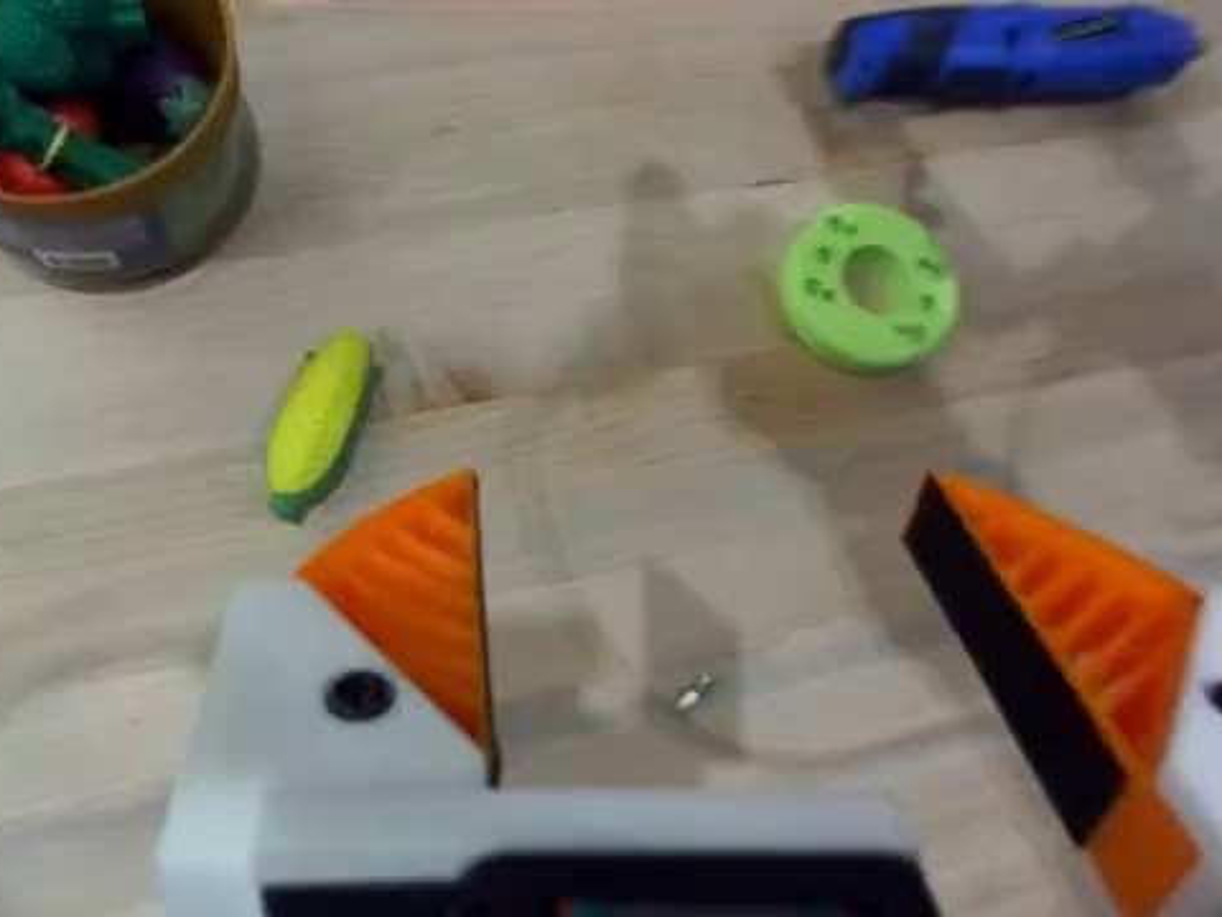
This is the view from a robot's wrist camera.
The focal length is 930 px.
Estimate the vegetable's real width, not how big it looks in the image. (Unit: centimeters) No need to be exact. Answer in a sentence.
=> It measures about 4 cm.
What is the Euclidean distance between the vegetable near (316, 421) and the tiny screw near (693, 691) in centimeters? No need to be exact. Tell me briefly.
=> Roughly 21 cm in a straight line.
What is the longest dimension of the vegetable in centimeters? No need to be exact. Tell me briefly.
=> 9 cm, roughly.
